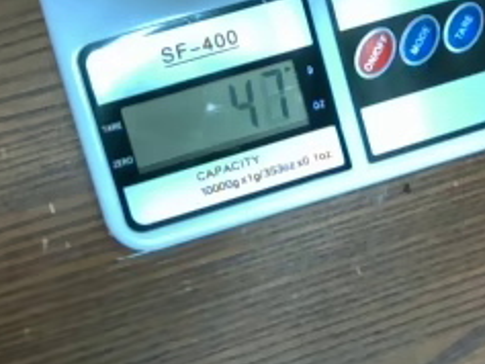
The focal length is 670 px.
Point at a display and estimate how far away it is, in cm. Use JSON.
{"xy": [238, 109], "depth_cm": 19.5}
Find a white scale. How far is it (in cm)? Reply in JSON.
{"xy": [314, 58], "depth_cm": 19.7}
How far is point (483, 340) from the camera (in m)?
0.215
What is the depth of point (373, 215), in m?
0.214
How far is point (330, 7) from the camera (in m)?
0.196
